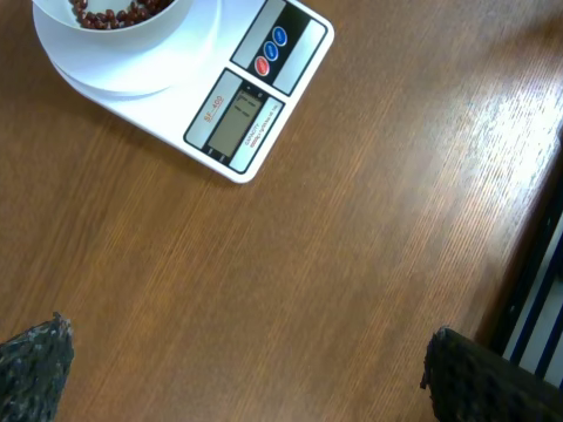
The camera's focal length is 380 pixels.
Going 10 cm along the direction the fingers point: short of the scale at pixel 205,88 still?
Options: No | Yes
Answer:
Yes
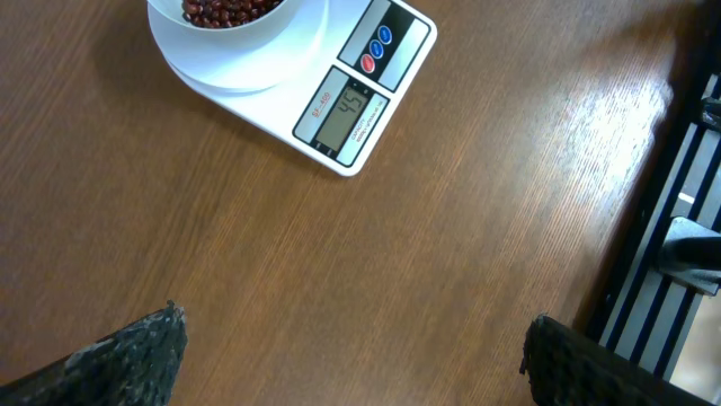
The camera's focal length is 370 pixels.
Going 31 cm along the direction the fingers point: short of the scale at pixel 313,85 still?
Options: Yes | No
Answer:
No
